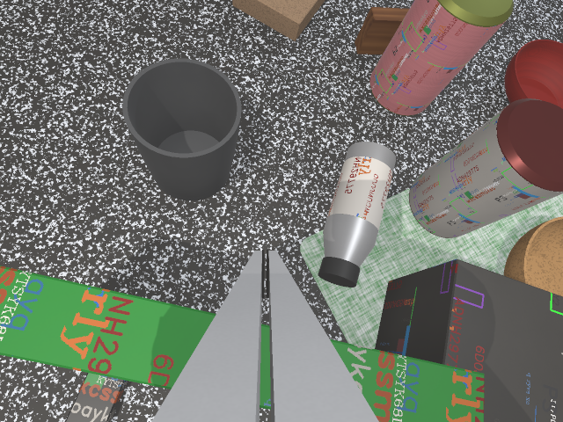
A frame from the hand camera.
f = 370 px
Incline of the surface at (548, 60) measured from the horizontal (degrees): 59
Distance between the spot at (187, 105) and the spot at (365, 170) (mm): 150
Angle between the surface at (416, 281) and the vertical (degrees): 0
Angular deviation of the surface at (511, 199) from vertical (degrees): 0
